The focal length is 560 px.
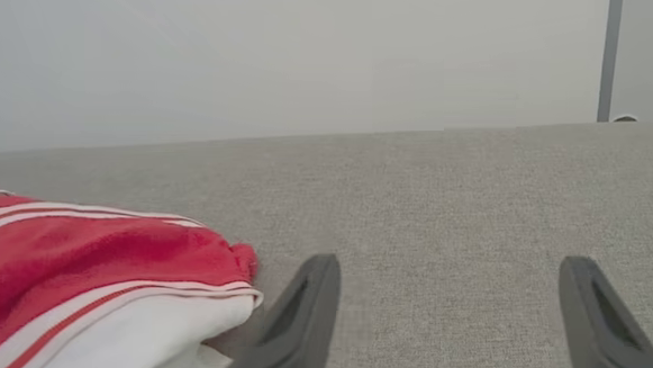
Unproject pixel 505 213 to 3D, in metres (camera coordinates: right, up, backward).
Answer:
(0.107, -0.018, -0.321)

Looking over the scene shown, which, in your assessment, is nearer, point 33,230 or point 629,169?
point 33,230

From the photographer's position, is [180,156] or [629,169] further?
[180,156]

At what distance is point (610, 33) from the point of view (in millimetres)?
579

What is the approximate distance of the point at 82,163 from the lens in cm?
48.2

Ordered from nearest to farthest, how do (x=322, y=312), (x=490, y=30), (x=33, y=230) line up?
(x=322, y=312) < (x=33, y=230) < (x=490, y=30)

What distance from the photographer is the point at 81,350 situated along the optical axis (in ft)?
0.711

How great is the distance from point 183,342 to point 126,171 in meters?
0.256

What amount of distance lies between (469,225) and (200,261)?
0.145 m

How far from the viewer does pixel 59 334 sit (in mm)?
221

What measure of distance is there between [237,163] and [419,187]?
144 mm

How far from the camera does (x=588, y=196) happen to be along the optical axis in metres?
0.327

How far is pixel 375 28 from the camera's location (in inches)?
23.93

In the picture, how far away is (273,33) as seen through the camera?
2.045ft

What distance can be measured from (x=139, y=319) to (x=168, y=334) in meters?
0.012

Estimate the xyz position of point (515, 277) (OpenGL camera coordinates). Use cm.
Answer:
(9.6, -4.8, -27.2)

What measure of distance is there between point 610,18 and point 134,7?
20.29 inches

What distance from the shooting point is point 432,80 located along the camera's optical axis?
630 mm

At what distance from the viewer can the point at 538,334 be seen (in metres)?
0.239

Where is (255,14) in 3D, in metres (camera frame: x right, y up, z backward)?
(-0.073, 0.180, -0.615)

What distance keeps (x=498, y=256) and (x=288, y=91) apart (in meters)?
0.416

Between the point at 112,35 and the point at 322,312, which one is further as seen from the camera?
the point at 112,35

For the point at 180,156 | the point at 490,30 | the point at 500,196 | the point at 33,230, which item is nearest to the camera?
the point at 33,230
